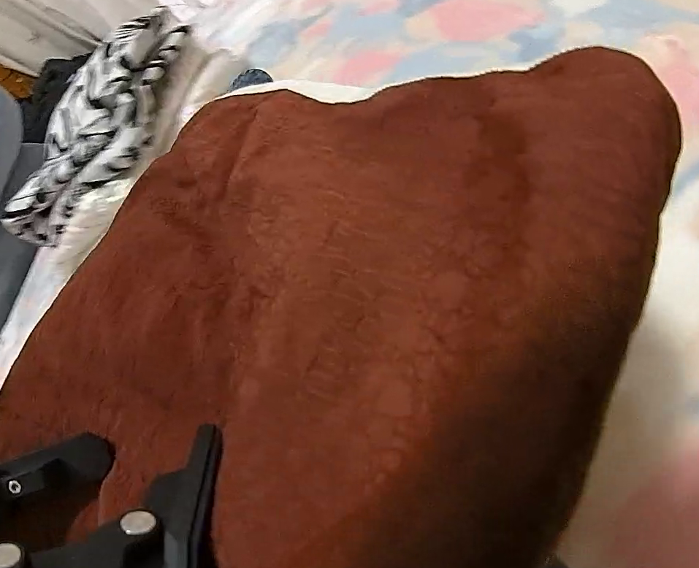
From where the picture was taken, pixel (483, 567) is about 5.5 centimetres away.
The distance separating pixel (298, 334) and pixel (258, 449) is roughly 2.7 centimetres.
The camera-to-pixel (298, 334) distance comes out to 10.0 centimetres.
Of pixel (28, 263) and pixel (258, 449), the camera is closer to pixel (258, 449).
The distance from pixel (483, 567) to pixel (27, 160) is 129.5 centimetres.
